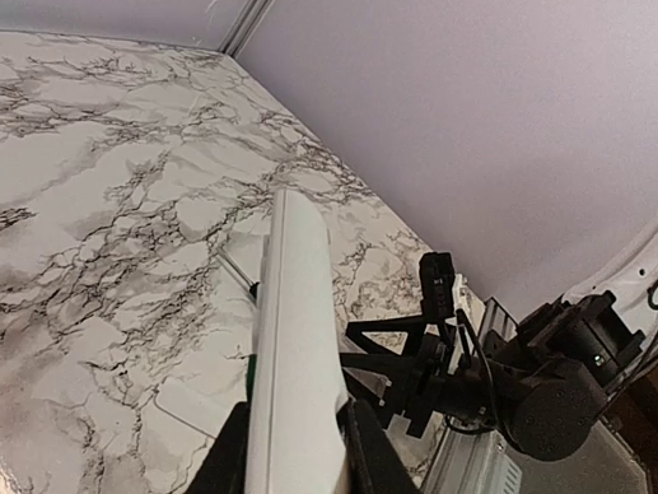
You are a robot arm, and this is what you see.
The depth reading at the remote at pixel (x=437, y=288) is thirty-one centimetres.
